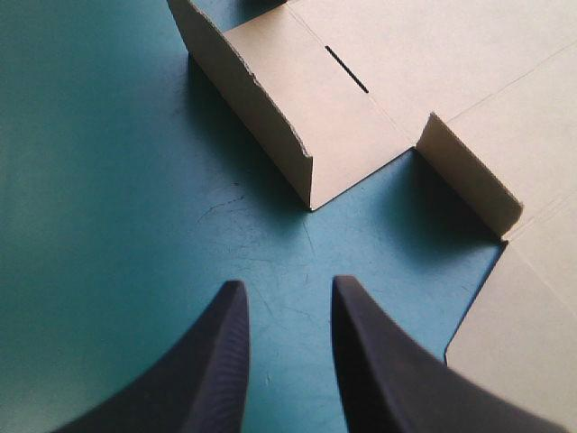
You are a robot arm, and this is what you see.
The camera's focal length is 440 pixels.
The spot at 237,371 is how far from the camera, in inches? 3.9 inches or so.
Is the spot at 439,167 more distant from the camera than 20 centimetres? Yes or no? yes
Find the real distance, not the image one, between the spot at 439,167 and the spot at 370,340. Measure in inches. approx 11.3 inches
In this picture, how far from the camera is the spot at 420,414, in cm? Roughly 6.1 centimetres from the viewpoint.
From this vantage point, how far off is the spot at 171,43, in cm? The spot at 171,43 sits about 39.2 centimetres away.
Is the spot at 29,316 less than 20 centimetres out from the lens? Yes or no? no
